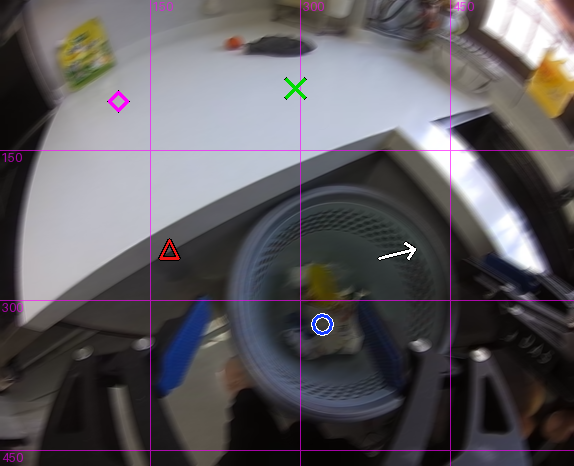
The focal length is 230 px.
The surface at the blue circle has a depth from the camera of 41.6 centimetres.
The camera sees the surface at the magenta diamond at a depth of 24.7 centimetres.
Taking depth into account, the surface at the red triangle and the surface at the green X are 24.1 centimetres apart.
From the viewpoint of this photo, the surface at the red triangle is 18.4 centimetres away.
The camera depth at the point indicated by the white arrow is 27.7 centimetres.
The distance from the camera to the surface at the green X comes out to 25.6 centimetres.
